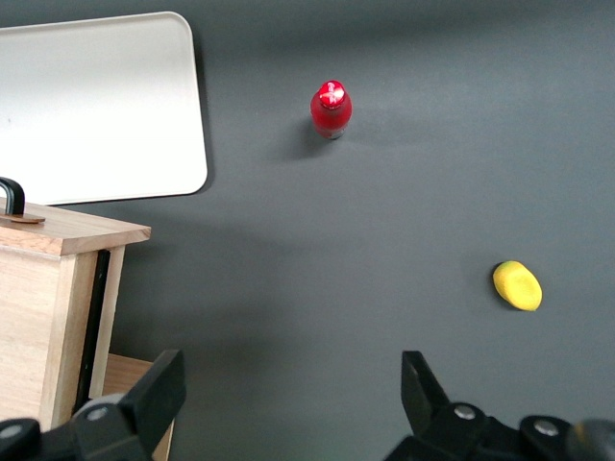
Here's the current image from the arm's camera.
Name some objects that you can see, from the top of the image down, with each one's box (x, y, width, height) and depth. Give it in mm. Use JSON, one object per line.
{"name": "white tray", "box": [0, 12, 207, 193], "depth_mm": 575}
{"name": "red bottle", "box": [310, 81, 42, 58], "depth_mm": 395}
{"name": "wooden box", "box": [0, 204, 151, 226], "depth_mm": 350}
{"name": "yellow lemon", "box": [493, 261, 49, 50], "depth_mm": 559}

